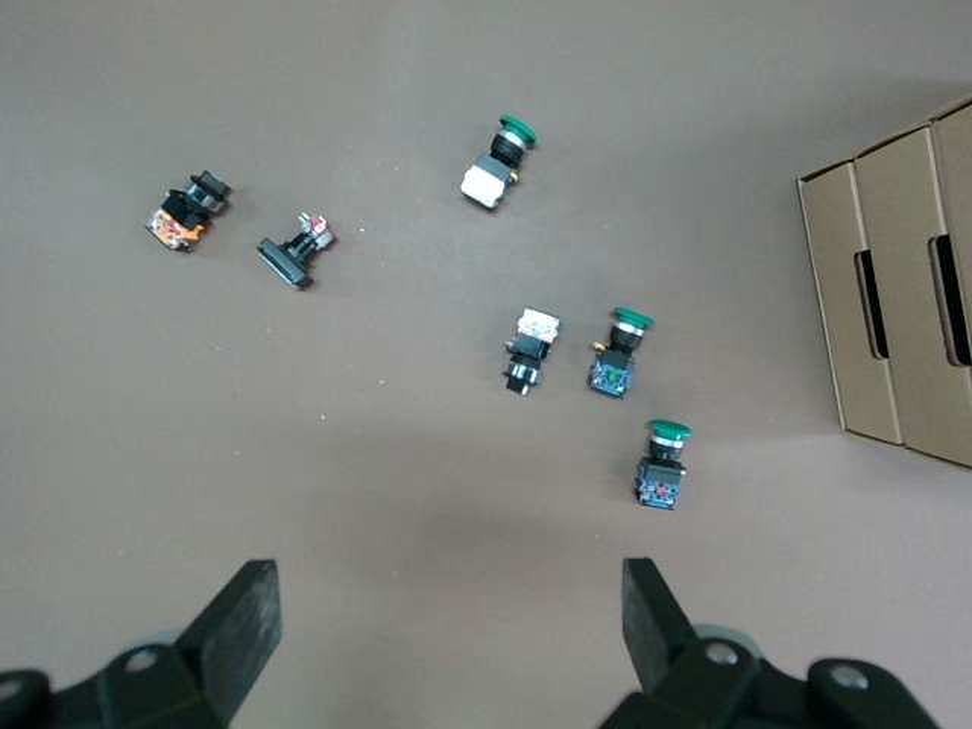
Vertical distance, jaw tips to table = 40.2 cm
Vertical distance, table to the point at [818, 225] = 2.0 cm
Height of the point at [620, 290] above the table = 0.0 cm
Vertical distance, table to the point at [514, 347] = 1.7 cm
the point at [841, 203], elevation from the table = 5.9 cm
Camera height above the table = 56.0 cm
